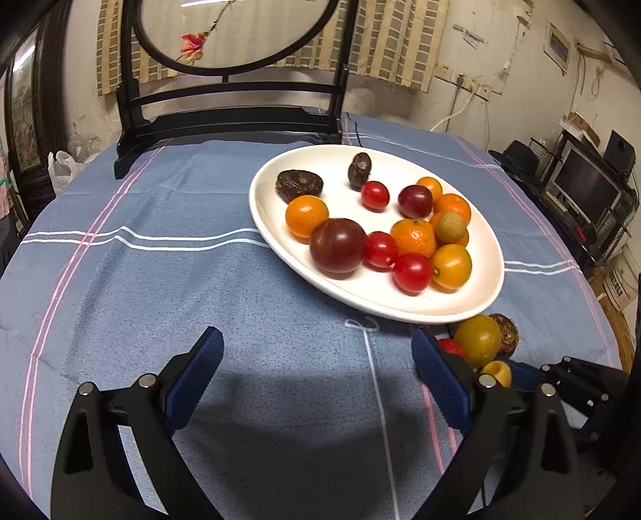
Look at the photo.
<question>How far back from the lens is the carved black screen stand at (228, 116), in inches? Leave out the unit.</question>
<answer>12.3</answer>
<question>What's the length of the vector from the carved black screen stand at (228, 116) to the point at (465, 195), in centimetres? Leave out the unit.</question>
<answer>39.3</answer>
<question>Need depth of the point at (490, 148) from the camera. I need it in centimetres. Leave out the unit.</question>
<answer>98.9</answer>
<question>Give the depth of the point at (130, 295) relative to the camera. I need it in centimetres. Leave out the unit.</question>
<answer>15.1</answer>
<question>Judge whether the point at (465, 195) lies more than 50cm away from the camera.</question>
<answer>No.</answer>
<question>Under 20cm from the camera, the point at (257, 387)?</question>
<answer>Yes.</answer>
